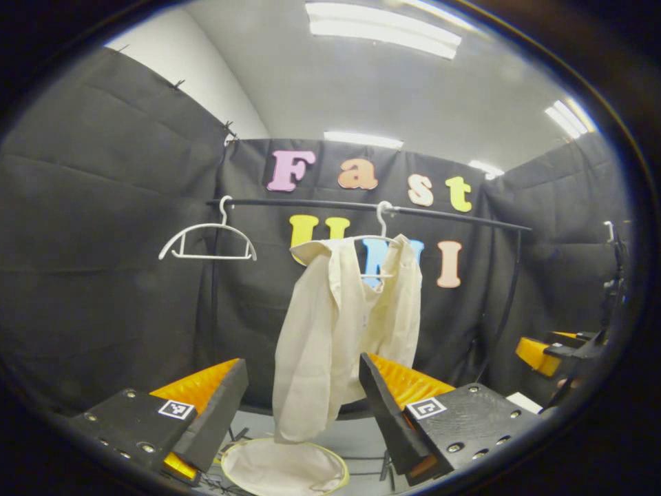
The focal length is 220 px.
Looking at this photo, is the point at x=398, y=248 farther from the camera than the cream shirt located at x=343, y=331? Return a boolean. true
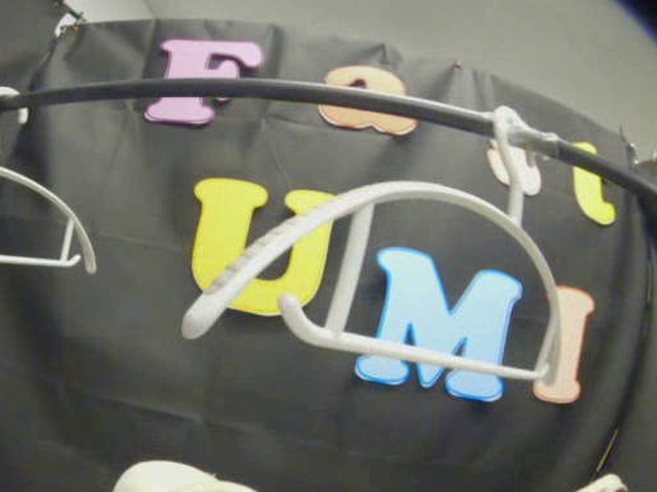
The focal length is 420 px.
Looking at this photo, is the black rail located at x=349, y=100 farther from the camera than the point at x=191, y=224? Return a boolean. false
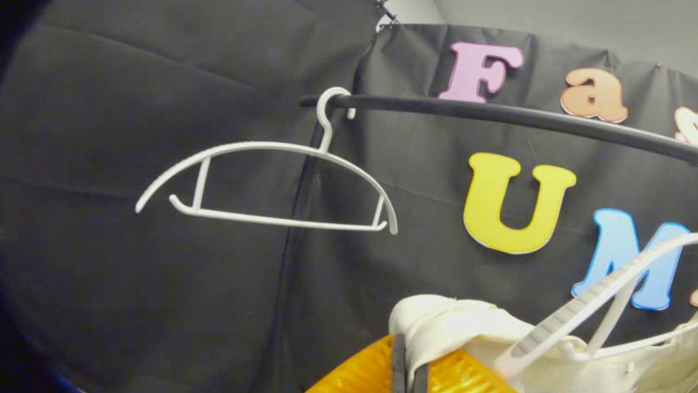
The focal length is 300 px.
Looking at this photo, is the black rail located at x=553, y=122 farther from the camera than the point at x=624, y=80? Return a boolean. false
